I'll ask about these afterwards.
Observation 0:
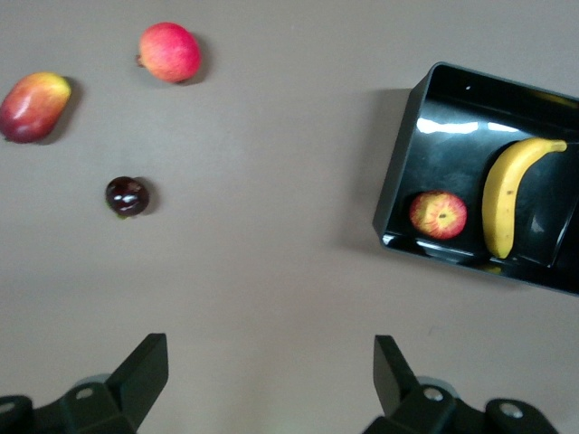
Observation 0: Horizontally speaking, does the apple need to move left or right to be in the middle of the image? Left.
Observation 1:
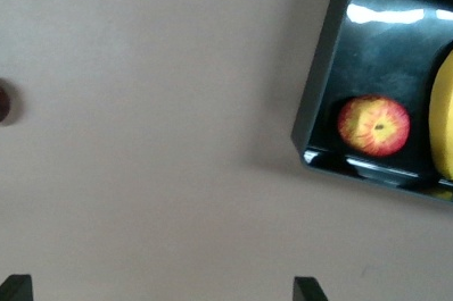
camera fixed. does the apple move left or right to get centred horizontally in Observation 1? Left.
